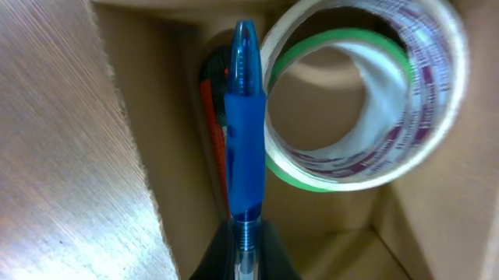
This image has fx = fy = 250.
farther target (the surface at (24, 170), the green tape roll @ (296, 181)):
the surface at (24, 170)
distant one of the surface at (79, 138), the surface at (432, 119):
the surface at (79, 138)
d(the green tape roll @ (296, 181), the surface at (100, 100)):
14.6 cm
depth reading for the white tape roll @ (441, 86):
11.5 cm
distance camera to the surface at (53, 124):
18.2 cm
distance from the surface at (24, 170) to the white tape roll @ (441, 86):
27.8 cm
